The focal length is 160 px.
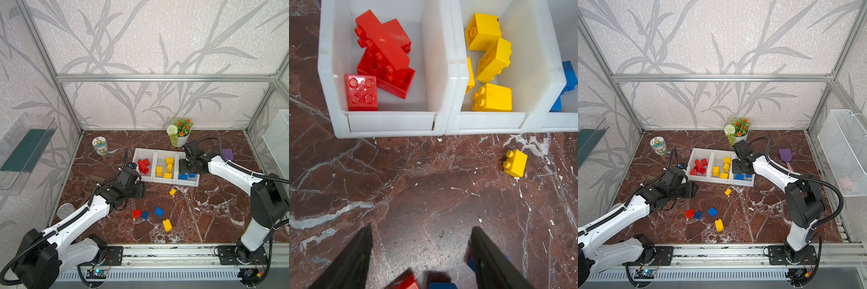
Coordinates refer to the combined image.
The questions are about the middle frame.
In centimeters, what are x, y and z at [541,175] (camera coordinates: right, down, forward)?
(16.6, 4.5, 26.6)

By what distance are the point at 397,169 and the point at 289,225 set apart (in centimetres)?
12.6

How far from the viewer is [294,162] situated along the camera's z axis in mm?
171

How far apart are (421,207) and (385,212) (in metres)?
0.043

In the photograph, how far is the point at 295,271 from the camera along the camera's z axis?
15.6 centimetres

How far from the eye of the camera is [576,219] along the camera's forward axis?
10.63 inches

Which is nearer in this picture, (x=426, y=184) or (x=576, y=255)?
(x=426, y=184)

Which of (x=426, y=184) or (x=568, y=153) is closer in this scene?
(x=426, y=184)

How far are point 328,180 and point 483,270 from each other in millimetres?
176

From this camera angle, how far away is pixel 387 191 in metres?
0.196

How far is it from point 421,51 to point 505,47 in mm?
114

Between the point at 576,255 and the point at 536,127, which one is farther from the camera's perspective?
the point at 576,255

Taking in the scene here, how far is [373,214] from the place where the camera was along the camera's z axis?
18.7 cm

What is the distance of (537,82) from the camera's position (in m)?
0.206

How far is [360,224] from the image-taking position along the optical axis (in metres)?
0.181

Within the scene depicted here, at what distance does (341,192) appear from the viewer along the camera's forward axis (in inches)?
7.10

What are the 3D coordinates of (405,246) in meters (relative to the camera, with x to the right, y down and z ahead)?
(-0.034, 0.113, 0.191)

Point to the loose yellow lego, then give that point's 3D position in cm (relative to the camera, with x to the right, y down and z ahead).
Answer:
(515,163), at (11.3, 2.5, 23.7)
